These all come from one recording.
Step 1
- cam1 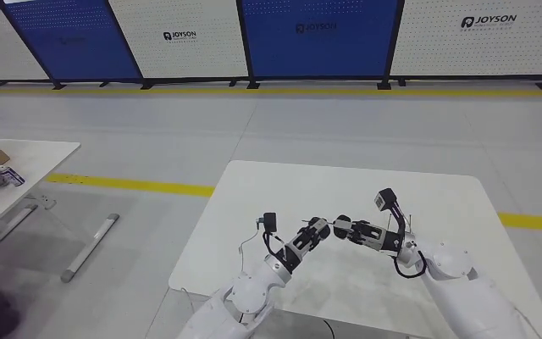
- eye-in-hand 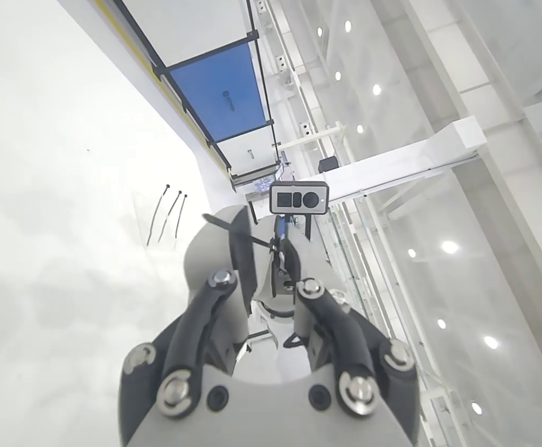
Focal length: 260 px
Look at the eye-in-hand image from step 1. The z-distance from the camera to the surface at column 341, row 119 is 498.9 centimetres.
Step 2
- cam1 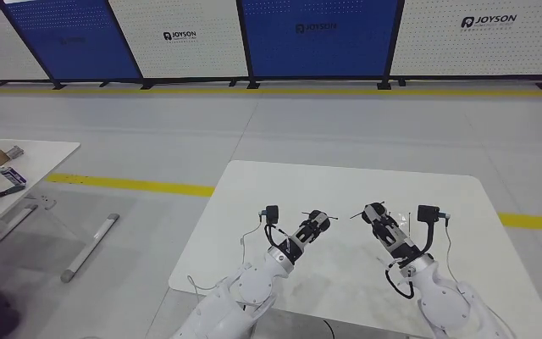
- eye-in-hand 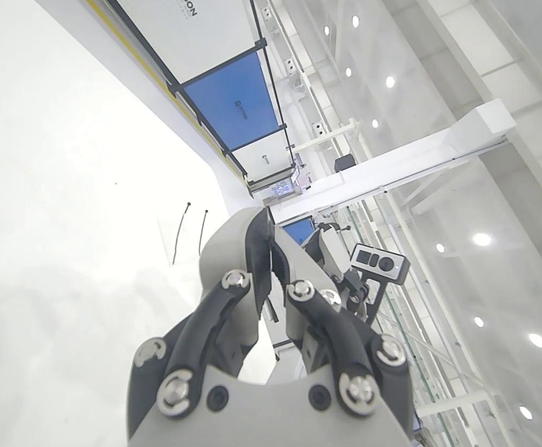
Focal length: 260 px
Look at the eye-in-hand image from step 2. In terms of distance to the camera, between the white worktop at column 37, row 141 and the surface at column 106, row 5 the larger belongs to the surface at column 106, row 5.
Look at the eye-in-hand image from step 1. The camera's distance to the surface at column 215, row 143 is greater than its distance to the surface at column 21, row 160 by 316.8 centimetres.
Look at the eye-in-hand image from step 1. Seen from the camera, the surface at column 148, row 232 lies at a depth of 36.4 centimetres.
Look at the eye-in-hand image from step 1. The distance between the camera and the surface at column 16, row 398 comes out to 14.7 centimetres.
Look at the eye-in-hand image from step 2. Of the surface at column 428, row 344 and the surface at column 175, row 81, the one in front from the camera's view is the surface at column 175, row 81.
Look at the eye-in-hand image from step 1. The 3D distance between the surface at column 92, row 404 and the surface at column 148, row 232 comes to 21.9 centimetres.
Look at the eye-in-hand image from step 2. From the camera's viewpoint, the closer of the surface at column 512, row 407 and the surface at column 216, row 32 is the surface at column 216, row 32.
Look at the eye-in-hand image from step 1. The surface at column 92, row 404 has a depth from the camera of 19.6 centimetres.
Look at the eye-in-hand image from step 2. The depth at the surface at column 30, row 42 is 24.6 centimetres.
